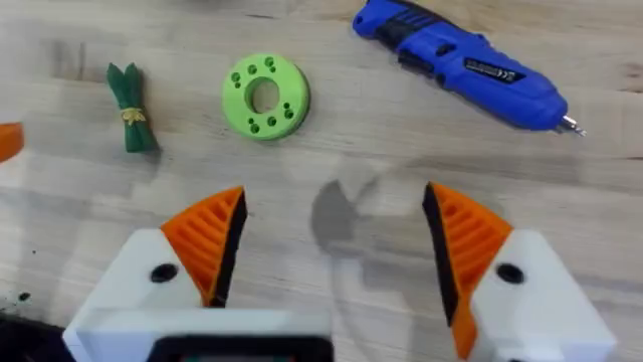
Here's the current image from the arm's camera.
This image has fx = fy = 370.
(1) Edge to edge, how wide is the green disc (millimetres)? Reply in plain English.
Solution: The physical width of the green disc comes out to 89 millimetres.
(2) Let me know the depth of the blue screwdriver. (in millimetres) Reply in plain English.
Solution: The z-distance from the camera to the blue screwdriver is 324 millimetres.
